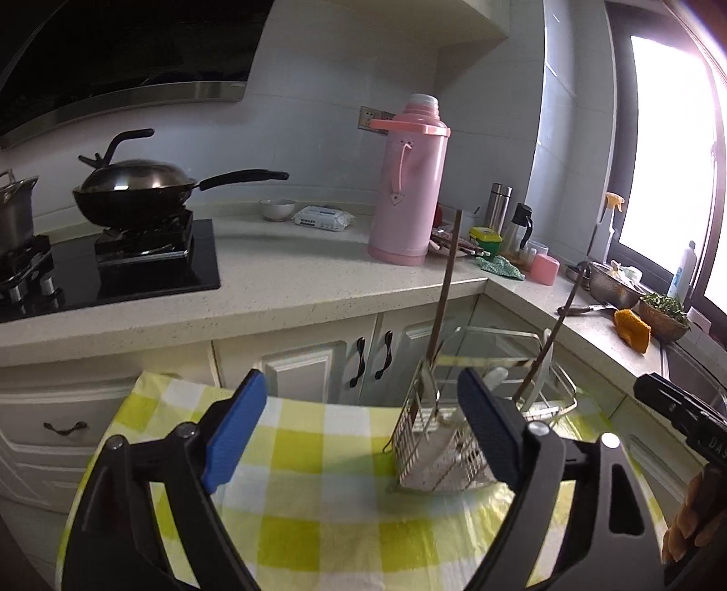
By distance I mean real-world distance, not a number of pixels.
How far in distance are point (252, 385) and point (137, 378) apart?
382mm

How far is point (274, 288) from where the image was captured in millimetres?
414

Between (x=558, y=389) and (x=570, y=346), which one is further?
(x=558, y=389)

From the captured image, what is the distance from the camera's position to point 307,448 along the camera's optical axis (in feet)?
0.94

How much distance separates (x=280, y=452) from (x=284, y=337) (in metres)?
0.19

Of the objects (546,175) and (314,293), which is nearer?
(314,293)

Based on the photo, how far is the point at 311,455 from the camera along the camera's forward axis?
277 millimetres

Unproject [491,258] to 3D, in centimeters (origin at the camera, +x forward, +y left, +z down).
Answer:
(70.7, -35.5, -11.1)

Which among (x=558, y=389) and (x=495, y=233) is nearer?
(x=558, y=389)

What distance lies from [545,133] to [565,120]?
0.22 metres

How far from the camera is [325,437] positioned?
0.30 m

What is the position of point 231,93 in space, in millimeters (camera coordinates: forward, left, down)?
(555, 363, -569)

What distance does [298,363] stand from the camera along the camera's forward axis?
1.568ft

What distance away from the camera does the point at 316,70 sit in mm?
689

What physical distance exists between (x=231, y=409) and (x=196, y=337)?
295 mm

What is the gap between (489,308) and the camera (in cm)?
63.4

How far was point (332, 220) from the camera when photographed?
2.426ft

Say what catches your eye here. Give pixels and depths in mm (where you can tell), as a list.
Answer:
- pink thermos (407, 196): 520 mm
- wok (132, 191): 327 mm
- yellow-checked cloth (318, 455): 280 mm
- wire utensil rack (423, 437)
